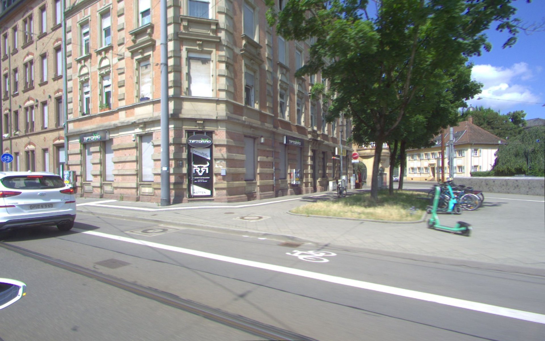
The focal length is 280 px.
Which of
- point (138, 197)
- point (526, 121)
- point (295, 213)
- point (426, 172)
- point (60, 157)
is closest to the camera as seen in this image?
point (295, 213)

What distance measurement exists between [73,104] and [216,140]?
38.5 feet

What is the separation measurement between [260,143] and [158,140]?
5.59m

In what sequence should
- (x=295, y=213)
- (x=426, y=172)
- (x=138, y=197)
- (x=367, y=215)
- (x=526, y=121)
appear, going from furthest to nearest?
(x=526, y=121) > (x=426, y=172) > (x=138, y=197) > (x=295, y=213) > (x=367, y=215)

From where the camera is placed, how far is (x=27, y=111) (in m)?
22.2

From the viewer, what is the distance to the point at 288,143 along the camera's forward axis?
19.1m

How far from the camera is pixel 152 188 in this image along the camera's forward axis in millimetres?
14189

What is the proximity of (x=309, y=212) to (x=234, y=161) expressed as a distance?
539 centimetres

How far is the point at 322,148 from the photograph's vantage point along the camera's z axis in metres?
25.1

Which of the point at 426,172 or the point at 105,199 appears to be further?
the point at 426,172

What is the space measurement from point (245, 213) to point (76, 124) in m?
14.7

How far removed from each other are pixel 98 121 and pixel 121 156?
337 cm

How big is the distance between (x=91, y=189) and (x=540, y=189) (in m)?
29.9

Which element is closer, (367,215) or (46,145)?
(367,215)

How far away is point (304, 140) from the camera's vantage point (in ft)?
71.2

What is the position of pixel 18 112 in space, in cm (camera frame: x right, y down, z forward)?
(-2147, -506, 2346)

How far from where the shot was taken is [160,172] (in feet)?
44.5

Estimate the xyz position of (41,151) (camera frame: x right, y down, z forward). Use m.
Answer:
(-17.15, -1.76, 20.66)

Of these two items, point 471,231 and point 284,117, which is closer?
point 471,231

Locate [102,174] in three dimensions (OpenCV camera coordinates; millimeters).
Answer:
(-10169, -95, 16684)

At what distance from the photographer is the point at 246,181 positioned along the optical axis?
15396 millimetres

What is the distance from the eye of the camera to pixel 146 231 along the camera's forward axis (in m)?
8.11

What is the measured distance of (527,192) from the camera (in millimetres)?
20054
